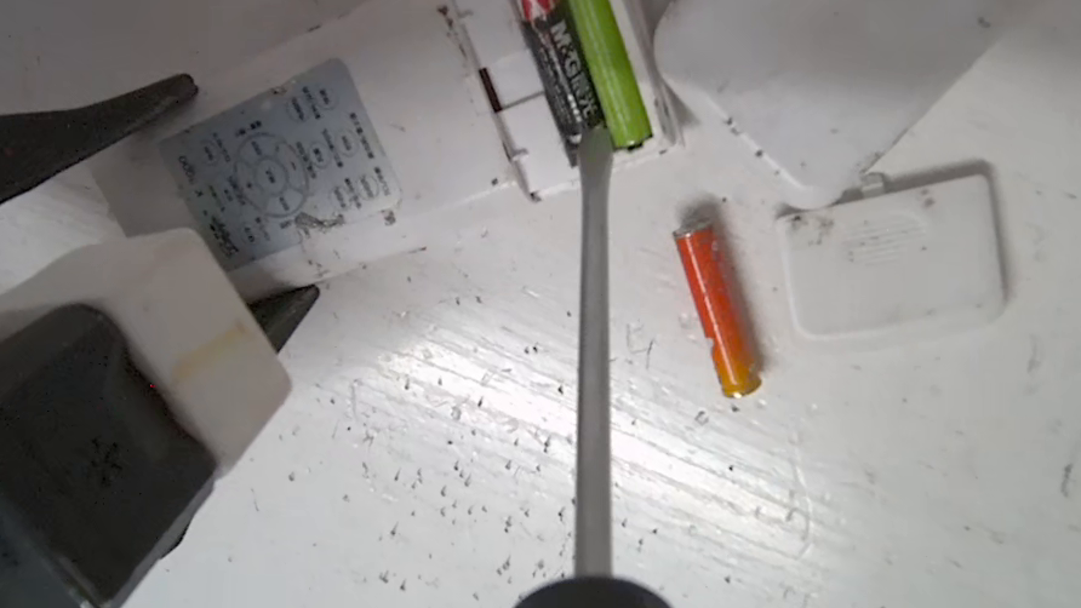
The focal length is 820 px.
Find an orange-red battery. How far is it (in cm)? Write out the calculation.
Location: (697, 244)
Edges: (693, 226), (746, 394)
Span in pixels = sqrt((746 - 693)^2 + (394 - 226)^2) = 176 px
Actual span: about 4.1 cm
Depth = focal length * actual span / span in pixels = 820 * 4.1 / 176 = 19.1 cm
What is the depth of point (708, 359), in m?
0.214
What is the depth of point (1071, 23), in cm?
17.3
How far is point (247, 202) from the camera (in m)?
0.212
